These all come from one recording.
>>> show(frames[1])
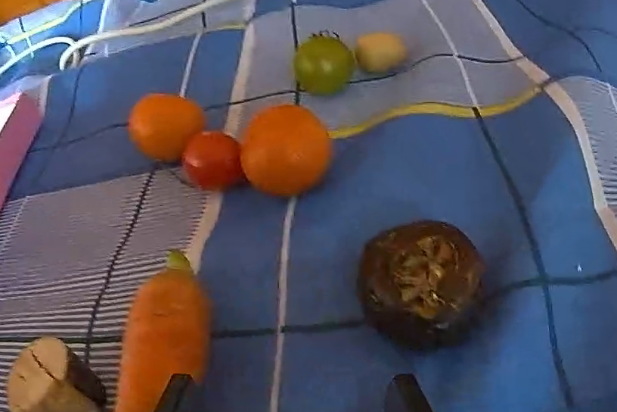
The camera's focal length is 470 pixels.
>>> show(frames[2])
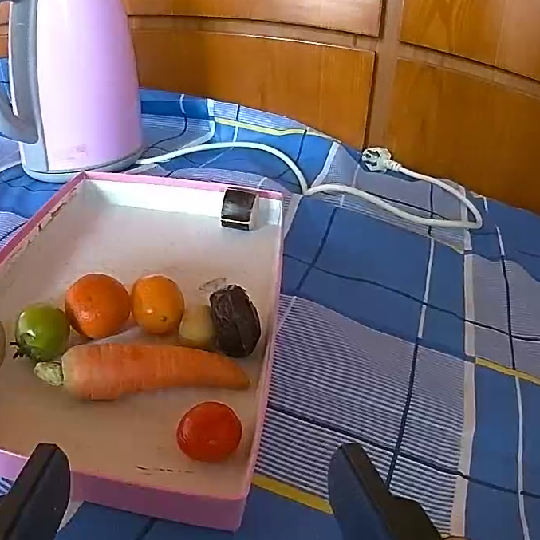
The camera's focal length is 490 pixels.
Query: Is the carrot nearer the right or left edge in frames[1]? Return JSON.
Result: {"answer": "left"}
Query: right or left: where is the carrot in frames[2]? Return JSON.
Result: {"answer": "left"}
